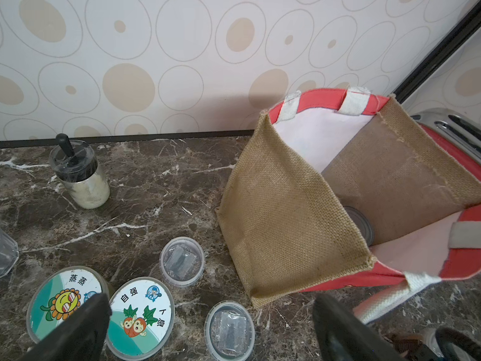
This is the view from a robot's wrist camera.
The cartoon label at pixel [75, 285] sits, compared with the canvas bag at pixel [336, 148], to the left in the photo.
Pushing the canvas bag at pixel [336, 148] to the cartoon label moves it, in depth from the camera, closer
The cartoon label is the target; the vertical direction the canvas bag at pixel [336, 148] needs to travel in the image is down.
